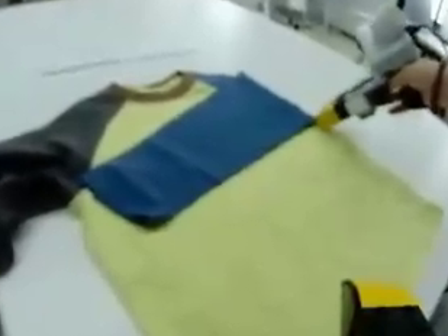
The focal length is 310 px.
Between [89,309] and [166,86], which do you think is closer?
[89,309]

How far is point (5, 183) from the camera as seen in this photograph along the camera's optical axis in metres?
0.221

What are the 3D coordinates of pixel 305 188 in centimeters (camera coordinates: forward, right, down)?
(32.8, 8.9, 2.3)

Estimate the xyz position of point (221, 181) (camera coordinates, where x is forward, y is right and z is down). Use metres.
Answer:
(0.307, -0.003, 0.014)

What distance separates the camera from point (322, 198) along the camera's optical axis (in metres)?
0.322

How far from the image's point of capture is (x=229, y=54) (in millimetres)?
593

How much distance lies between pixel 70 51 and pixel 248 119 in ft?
1.175

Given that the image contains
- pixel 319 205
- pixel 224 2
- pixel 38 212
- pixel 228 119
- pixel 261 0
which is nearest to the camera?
pixel 38 212

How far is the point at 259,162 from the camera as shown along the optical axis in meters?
0.344

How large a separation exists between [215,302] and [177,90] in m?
0.304

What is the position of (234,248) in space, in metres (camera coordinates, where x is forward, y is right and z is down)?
(0.252, 0.010, 0.067)

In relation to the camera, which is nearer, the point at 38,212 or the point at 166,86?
the point at 38,212

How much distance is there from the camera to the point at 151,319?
0.192m

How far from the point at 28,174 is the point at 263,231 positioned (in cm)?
22.1

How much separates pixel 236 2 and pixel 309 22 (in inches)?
49.20

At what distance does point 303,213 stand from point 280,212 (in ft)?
0.085

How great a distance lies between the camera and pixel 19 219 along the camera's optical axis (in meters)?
0.213

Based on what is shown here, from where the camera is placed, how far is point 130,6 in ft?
2.613

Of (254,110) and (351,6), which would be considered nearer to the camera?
(254,110)

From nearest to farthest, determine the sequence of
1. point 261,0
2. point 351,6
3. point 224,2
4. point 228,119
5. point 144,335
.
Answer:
1. point 144,335
2. point 228,119
3. point 224,2
4. point 261,0
5. point 351,6

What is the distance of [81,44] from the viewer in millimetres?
523

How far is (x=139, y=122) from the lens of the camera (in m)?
0.352

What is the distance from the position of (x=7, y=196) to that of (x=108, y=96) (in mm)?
206
